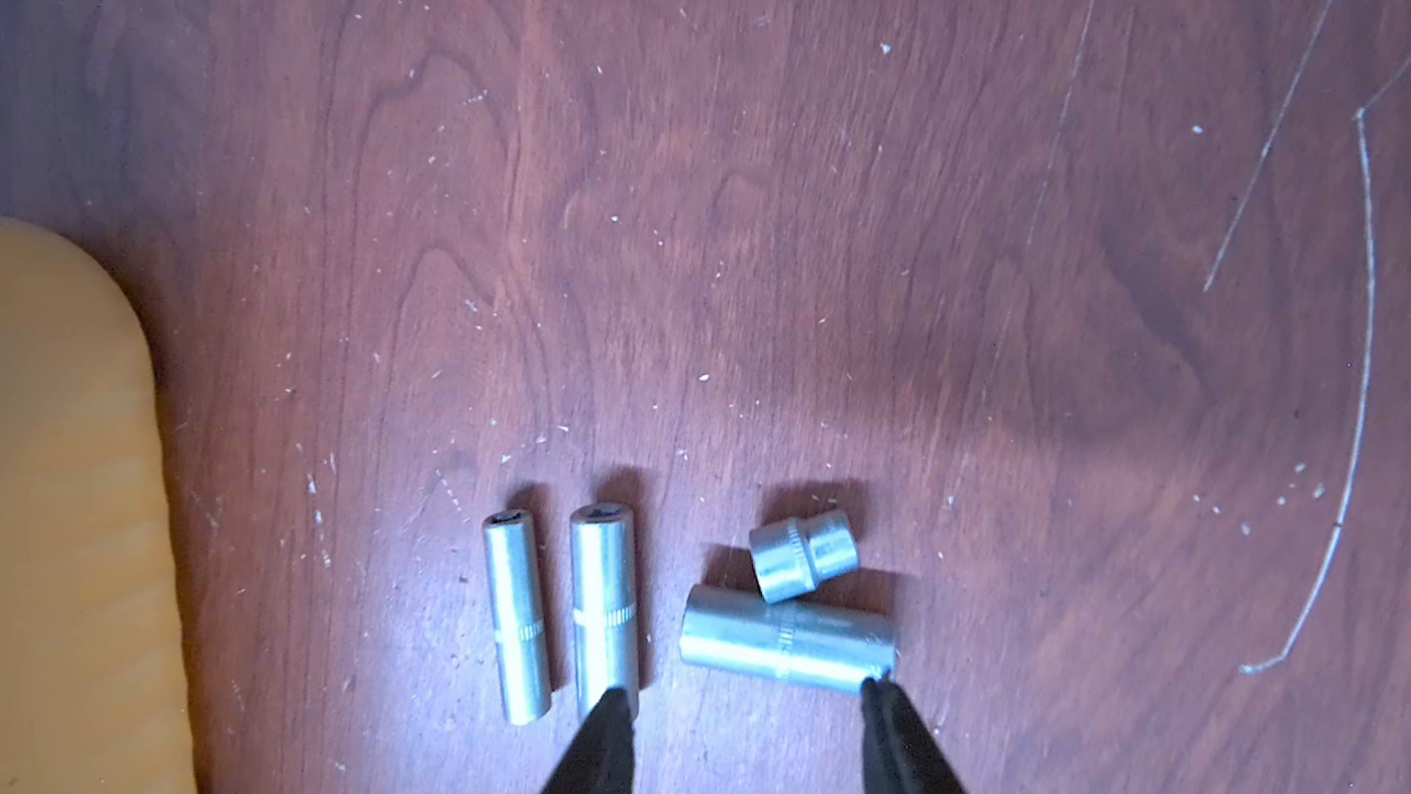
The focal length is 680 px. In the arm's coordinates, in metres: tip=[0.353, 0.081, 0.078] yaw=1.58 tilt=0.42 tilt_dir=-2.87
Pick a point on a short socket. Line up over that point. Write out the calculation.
Short socket: pixel (803, 553)
Where the gripper would land: (796, 582)
Gap right in the image ≈ 0.001 m
Gap up in the image ≈ 0.006 m
Image right, in the arm's axes = (cos(yaw), sin(yaw)) = (cos(1.58), sin(1.58)) = (-0.009, 1.000)
Image up, in the arm's axes = (-sin(yaw), cos(yaw)) = (-1.000, -0.009)
Move = gap right * image right + gap up * image up = 0.001 * (-0.009, 1.000) + 0.006 * (-1.000, -0.009) = (-0.006, 0.001) m
Target = tip + move = (0.353, 0.081) + (-0.006, 0.001) = (0.347, 0.082) m
Distance to move = sqrt((-0.006)^2 + 0.001^2) = 0.006 m
Lined up before moving (within 0.02 m)? 0.006 < 0.02, so yes
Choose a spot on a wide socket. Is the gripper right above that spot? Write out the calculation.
Wide socket: pixel (785, 642)
Where the gripper would land: (796, 582)
Gap right in the image ≈ -0.002 m
Gap up in the image ≈ -0.013 m
Image right, in the arm's axes = (cos(yaw), sin(yaw)) = (cos(1.58), sin(1.58)) = (-0.009, 1.000)
Image up, in the arm's axes = (-sin(yaw), cos(yaw)) = (-1.000, -0.009)
Move = gap right * image right + gap up * image up = -0.002 * (-0.009, 1.000) + (-0.013) * (-1.000, -0.009) = (0.013, -0.002) m
Target = tip + move = (0.353, 0.081) + (0.013, -0.002) = (0.366, 0.079) m
Distance to move = sqrt(0.013^2 + (-0.002)^2) = 0.013 m
Lined up (within 0.02 m)? 0.013 < 0.02, so yes
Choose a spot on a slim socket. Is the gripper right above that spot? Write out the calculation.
Slim socket: pixel (606, 598)
Where the gripper would land: (796, 582)
Gap right in the image ≈ -0.044 m
Gap up in the image ≈ -0.007 m
Image right, in the arm's axes = (cos(yaw), sin(yaw)) = (cos(1.58), sin(1.58)) = (-0.009, 1.000)
Image up, in the arm's axes = (-sin(yaw), cos(yaw)) = (-1.000, -0.009)
Move = gap right * image right + gap up * image up = -0.044 * (-0.009, 1.000) + (-0.007) * (-1.000, -0.009) = (0.007, -0.044) m
Target = tip + move = (0.353, 0.081) + (0.007, -0.044) = (0.360, 0.037) m
Distance to move = sqrt(0.007^2 + (-0.044)^2) = 0.045 m
Lined up (within 0.02 m)? 0.045 >= 0.02, so no
